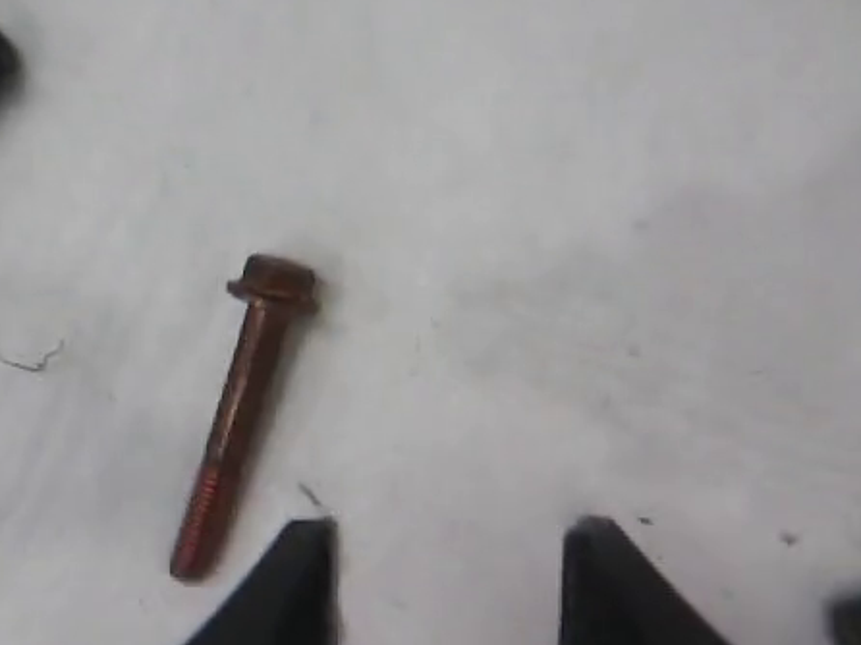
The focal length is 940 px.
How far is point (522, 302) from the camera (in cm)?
19.0
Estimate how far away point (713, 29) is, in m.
0.18
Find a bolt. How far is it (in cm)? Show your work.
Position in the image: (251, 410)
Edge pixels: (217, 560), (279, 257)
Span in the image = sqrt((279 - 217)**2 + (560 - 257)**2) = 309 px
True span ~ 6.5 cm
Distance = focal length * true span / span in the image = 940 * 6.5 / 309 = 19.8 cm
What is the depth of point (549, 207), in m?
0.19
